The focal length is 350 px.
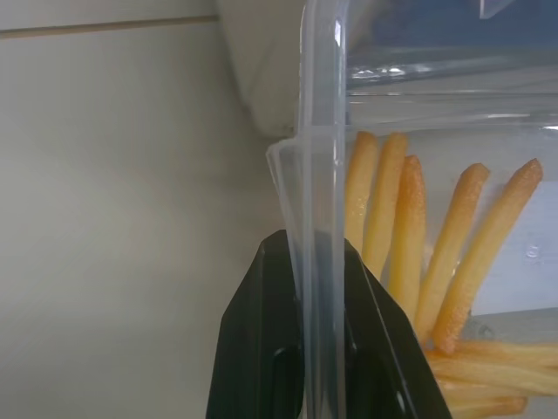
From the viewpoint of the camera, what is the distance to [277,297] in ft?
0.212

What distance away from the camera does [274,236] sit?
0.078 m

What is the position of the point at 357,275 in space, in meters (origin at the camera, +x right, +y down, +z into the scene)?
(0.016, 0.013, 0.070)

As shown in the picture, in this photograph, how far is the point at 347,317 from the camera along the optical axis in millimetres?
63

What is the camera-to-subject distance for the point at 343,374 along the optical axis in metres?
0.062

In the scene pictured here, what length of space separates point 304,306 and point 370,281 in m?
0.015

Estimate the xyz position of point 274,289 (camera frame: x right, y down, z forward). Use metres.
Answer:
(-0.001, 0.015, 0.066)

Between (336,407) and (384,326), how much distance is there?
0.057ft

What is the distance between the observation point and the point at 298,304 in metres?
0.064

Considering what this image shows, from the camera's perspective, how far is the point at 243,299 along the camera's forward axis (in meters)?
0.067

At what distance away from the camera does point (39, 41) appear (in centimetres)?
16.8

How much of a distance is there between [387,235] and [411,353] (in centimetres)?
6.0

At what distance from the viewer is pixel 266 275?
6.9 cm

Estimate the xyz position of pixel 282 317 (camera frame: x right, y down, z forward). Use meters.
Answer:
(0.001, 0.019, 0.062)

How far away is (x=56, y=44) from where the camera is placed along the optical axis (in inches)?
6.66
